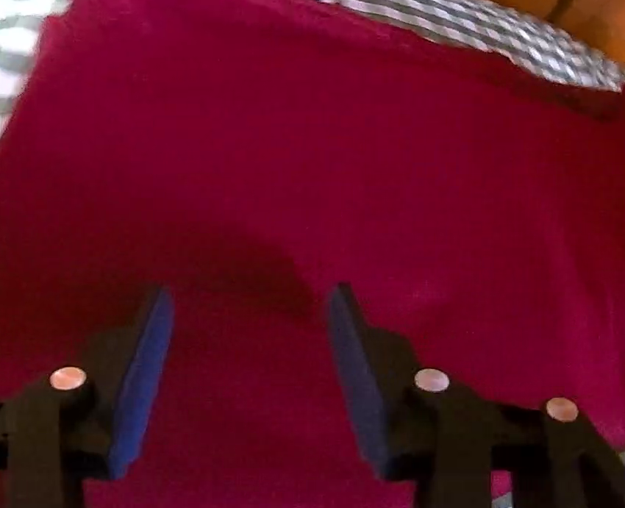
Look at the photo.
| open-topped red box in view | no |
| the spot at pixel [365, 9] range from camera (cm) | 28.7 |
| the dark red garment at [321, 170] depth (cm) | 16.5 |
